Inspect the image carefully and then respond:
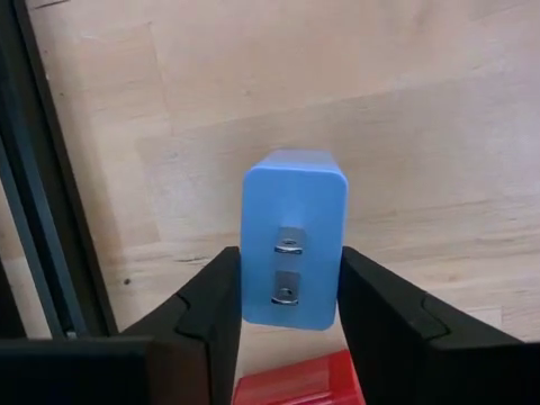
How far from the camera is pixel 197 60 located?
0.149 meters

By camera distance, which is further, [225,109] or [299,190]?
[225,109]

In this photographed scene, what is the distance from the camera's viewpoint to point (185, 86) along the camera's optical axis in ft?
0.496

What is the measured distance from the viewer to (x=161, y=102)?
15.4 centimetres

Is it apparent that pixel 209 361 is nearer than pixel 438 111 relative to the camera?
Yes

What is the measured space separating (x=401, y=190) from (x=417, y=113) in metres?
0.031

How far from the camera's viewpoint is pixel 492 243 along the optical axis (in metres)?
0.153

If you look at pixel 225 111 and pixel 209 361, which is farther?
pixel 225 111

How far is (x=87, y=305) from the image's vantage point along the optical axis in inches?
6.45

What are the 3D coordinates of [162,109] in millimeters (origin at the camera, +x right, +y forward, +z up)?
(-46, 154, 40)

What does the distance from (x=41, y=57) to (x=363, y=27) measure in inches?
5.41

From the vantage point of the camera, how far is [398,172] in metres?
0.150

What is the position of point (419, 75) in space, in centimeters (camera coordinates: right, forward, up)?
(5.7, 14.3, 4.9)

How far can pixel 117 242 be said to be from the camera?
170 mm

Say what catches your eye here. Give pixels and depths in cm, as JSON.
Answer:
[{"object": "black frame rail", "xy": [15, 169], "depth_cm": 15.1}, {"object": "blue block", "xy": [293, 244], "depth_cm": 10.1}]

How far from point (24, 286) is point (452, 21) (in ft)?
0.755

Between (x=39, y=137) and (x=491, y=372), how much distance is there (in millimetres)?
171

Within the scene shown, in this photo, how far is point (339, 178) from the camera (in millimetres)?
102
